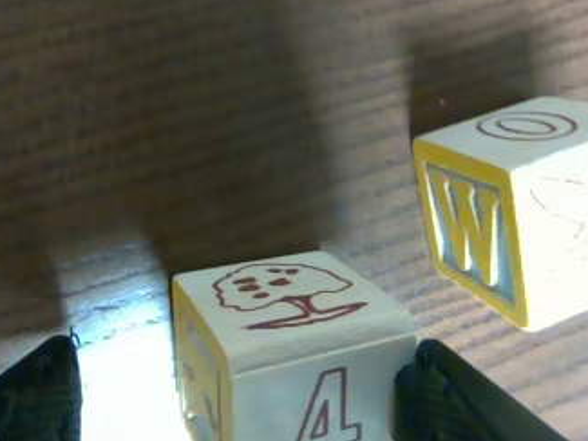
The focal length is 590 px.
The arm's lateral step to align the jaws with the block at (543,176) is 46 mm to the right.
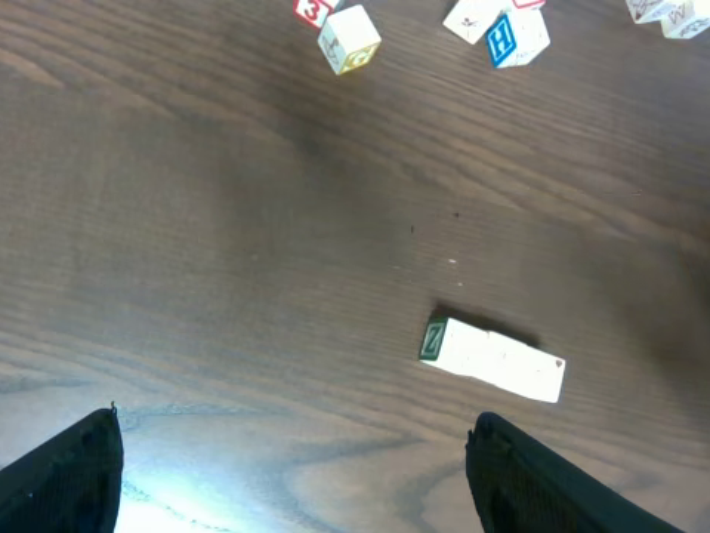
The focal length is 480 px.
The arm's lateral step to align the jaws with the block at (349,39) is 37 mm to the right.
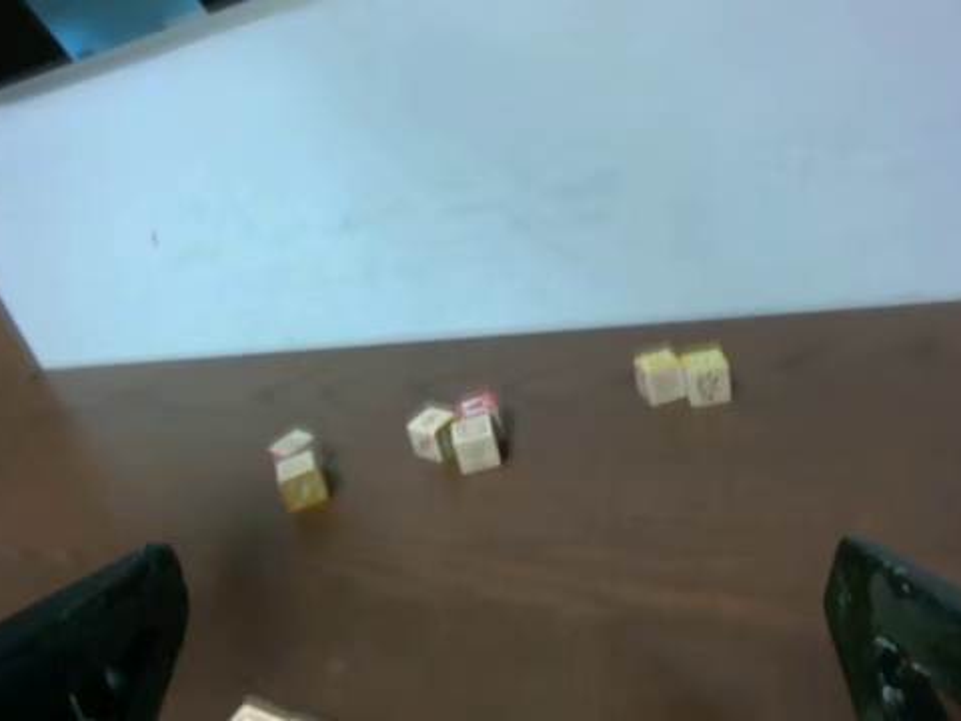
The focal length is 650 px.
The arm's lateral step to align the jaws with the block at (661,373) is 126 mm to the right.
